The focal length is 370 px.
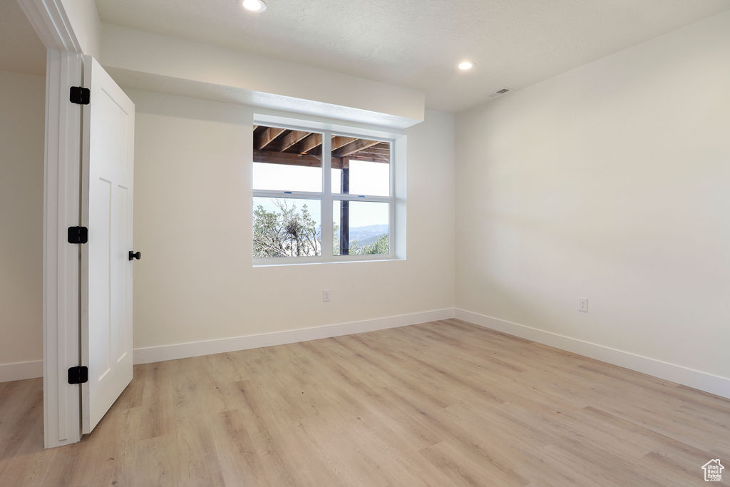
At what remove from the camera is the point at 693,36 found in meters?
2.57

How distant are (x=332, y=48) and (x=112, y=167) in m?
1.83

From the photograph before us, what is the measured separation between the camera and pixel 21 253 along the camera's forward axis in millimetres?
2805

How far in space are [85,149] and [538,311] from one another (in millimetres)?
3807

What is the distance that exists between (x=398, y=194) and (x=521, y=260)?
1.58 metres

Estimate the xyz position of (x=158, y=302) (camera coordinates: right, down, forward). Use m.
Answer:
(-1.73, 0.50, 3.09)

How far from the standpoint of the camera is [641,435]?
6.42ft

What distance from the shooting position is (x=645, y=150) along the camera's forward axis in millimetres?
2838

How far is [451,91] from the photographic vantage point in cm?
385

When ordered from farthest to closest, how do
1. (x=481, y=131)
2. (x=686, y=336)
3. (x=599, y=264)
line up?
(x=481, y=131)
(x=599, y=264)
(x=686, y=336)

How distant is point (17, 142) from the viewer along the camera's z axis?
277 centimetres

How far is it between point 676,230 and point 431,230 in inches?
91.5

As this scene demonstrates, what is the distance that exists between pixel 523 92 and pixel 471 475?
140 inches

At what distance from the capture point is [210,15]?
2.48 m

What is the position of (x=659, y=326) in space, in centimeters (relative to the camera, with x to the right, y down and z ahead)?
(222, 63, 277)

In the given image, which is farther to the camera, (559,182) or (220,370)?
(559,182)

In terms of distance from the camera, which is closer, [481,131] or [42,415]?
[42,415]

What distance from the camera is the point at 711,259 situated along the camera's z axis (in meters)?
2.50

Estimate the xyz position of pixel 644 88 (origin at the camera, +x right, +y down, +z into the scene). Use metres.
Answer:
(2.16, -1.20, 2.83)

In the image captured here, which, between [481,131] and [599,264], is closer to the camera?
[599,264]

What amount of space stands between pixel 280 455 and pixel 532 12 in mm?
3055

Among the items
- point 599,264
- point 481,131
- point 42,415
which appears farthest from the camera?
point 481,131

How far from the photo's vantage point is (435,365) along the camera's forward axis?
3012 mm
